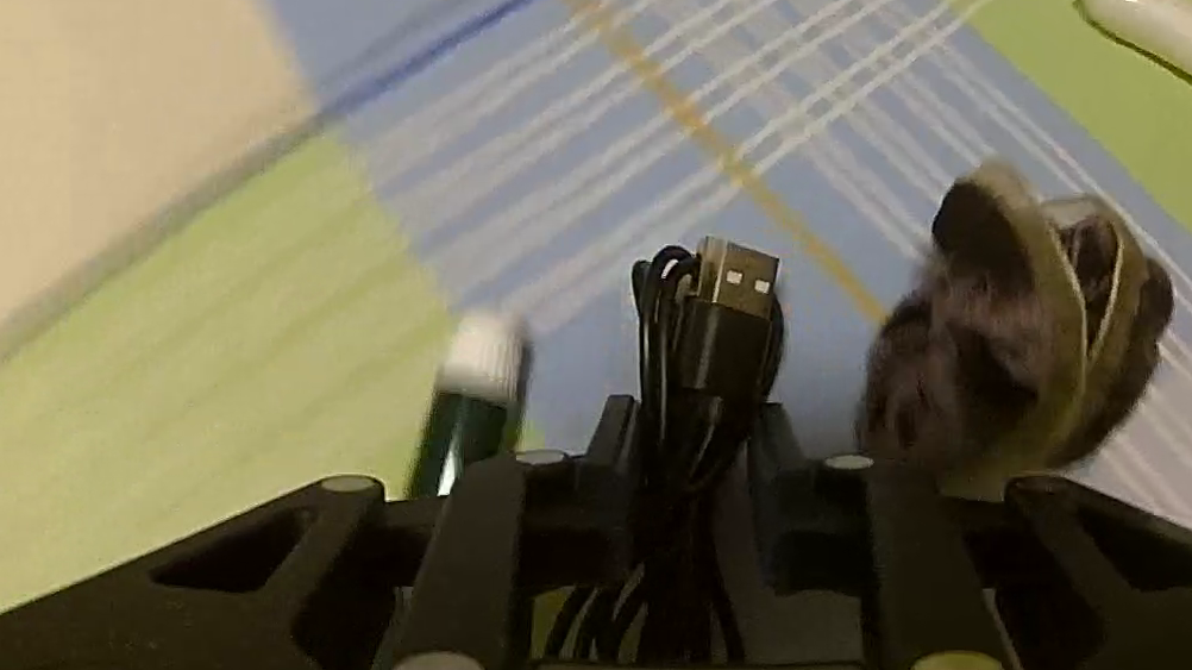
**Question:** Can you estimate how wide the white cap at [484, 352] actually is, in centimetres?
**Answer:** around 1.5 centimetres

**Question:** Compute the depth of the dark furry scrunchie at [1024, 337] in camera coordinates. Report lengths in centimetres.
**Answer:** around 12.9 centimetres

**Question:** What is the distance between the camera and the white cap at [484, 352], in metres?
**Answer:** around 0.166 metres

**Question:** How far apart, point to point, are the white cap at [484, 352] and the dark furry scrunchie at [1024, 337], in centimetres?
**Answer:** around 9.8 centimetres

